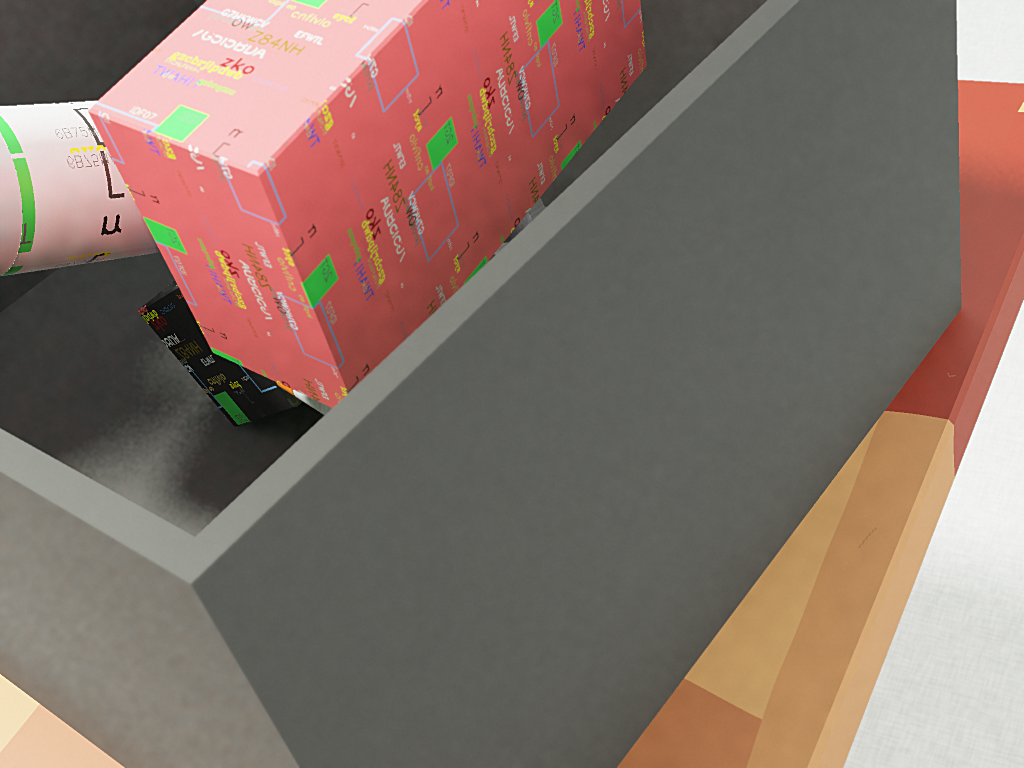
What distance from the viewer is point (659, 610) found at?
0.383m

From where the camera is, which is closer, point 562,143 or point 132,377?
point 562,143

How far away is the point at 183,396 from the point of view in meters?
0.561

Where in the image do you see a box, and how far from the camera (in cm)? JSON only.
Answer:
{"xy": [353, 160], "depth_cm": 34.4}

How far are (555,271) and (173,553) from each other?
0.103m

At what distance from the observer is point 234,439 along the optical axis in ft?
1.748

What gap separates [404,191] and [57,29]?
32.8 centimetres

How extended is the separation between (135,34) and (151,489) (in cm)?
24.9

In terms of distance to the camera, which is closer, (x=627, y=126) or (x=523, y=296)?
(x=523, y=296)

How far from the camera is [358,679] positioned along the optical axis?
286mm

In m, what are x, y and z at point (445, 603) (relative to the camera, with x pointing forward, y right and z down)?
(0.302, -0.015, 0.049)

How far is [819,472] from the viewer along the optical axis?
0.441 m

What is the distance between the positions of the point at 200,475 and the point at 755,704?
0.235 meters

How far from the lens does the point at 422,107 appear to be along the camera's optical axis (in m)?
0.362

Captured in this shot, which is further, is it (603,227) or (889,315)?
(889,315)

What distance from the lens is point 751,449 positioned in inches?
15.68

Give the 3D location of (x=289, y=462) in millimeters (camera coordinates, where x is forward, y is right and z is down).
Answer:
(259, -42, 15)

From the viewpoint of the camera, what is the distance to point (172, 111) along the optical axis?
0.334 m
